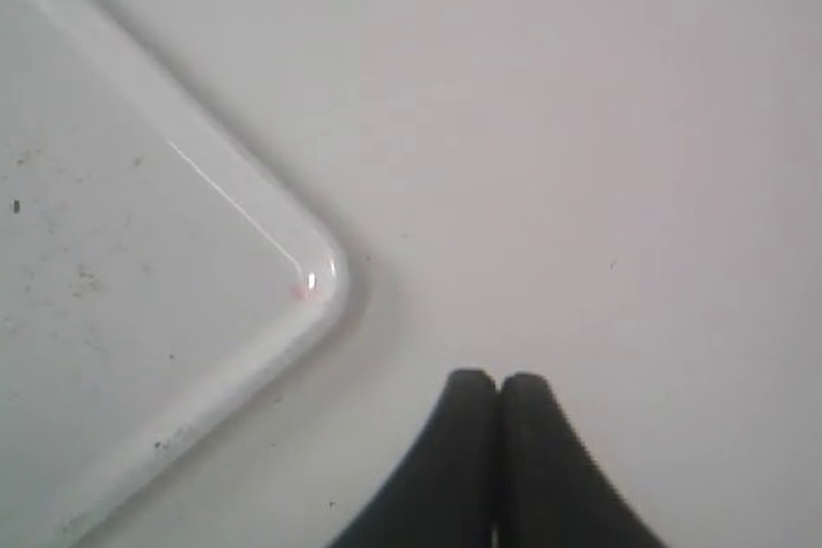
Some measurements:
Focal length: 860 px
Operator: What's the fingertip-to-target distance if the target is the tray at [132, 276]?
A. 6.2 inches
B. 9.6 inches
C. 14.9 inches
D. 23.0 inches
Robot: B. 9.6 inches
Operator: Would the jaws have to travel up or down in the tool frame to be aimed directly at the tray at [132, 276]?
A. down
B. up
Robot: A. down
